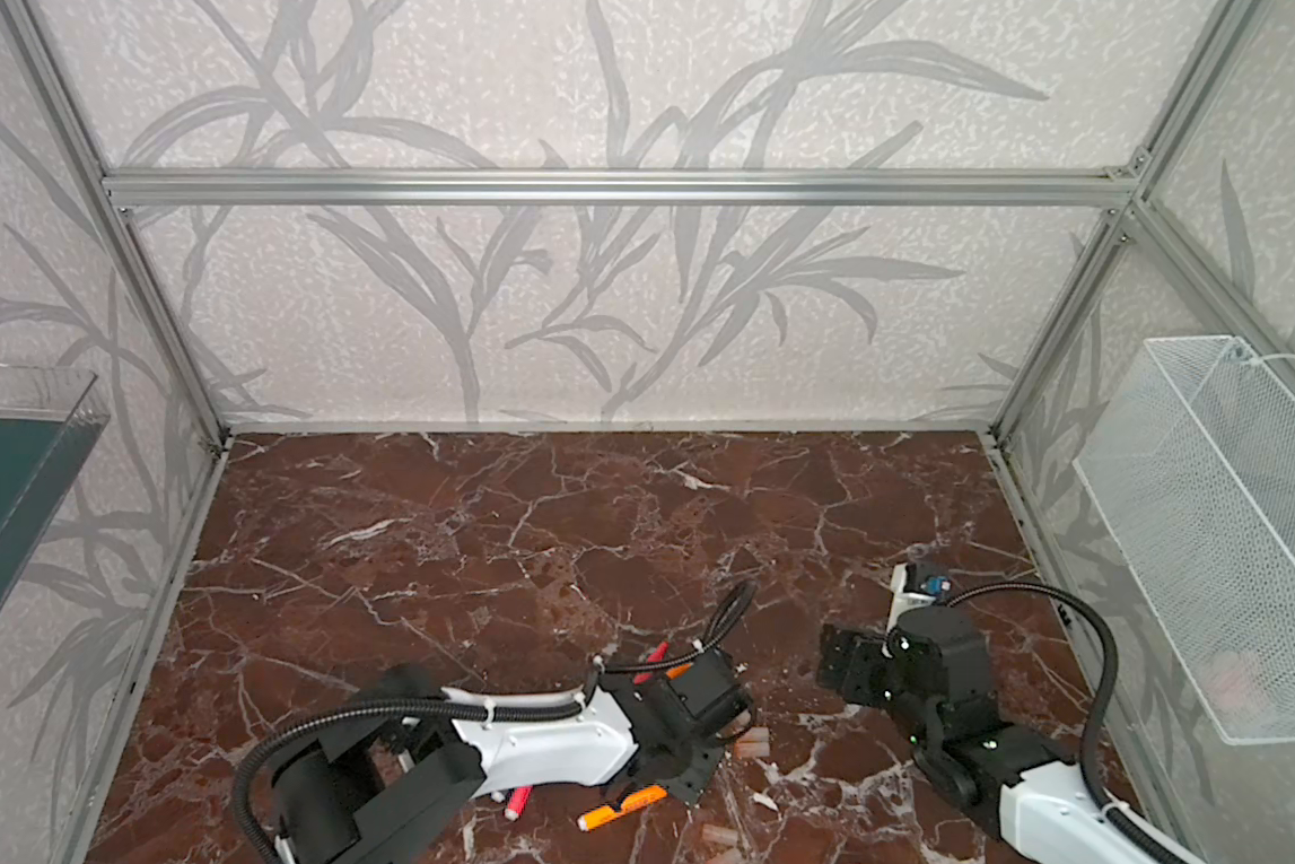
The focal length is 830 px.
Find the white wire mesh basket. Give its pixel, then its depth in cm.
(1272, 618), 78.5 cm
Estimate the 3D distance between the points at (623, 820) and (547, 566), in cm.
34.0
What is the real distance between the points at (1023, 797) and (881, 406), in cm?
79.0
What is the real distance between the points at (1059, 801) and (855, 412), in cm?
79.6
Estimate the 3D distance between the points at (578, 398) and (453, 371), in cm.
18.9
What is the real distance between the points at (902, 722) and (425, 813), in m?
0.438
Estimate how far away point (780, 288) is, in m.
1.108
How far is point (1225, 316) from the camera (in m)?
0.827
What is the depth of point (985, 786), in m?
0.607
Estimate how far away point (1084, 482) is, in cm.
91.7
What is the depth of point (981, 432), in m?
1.263
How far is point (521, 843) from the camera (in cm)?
86.1
